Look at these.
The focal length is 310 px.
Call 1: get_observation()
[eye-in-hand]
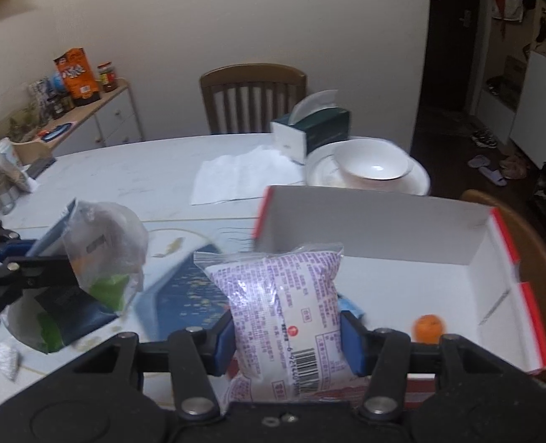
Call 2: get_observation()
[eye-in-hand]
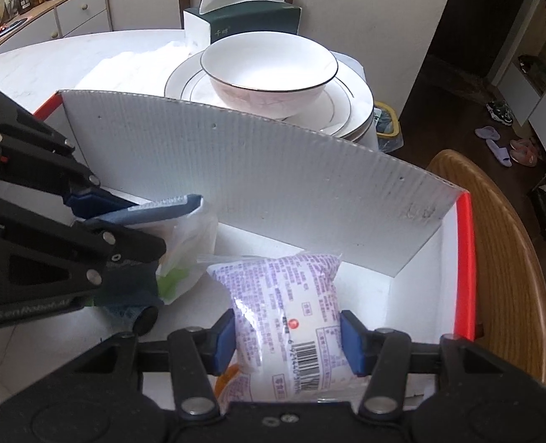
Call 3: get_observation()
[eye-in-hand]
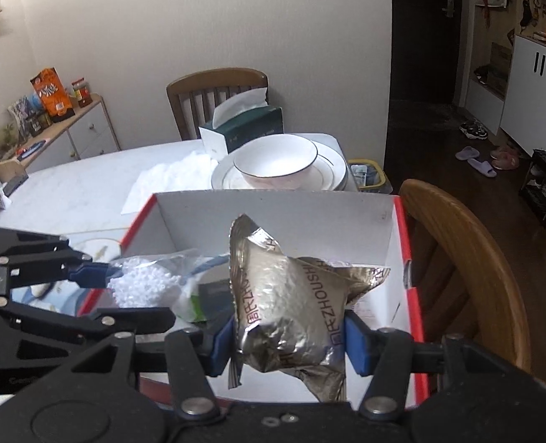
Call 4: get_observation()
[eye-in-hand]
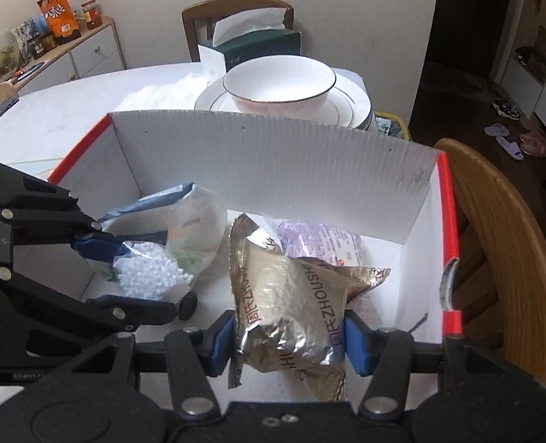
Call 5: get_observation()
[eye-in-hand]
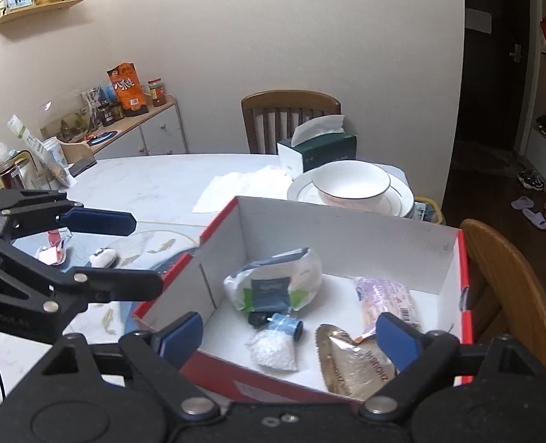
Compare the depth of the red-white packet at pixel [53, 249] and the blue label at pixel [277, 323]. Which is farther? the red-white packet
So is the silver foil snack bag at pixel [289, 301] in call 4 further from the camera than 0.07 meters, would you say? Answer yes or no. yes
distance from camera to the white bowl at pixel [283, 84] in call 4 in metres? 0.326 meters
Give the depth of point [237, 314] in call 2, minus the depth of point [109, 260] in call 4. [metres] -0.051 meters
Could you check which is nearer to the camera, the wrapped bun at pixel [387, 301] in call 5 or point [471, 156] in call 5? the wrapped bun at pixel [387, 301] in call 5
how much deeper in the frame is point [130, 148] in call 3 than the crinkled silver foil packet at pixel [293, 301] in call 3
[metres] 1.308 meters
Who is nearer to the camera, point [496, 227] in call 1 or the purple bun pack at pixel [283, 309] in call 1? the purple bun pack at pixel [283, 309] in call 1
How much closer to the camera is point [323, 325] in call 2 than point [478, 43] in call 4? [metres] 1.842 meters
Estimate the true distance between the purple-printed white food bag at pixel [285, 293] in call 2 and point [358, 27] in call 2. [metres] 1.133 meters
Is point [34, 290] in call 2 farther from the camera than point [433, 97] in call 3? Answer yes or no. no
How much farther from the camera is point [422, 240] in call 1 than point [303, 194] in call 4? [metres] 0.108 meters
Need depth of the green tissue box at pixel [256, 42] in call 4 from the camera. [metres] 0.417 meters
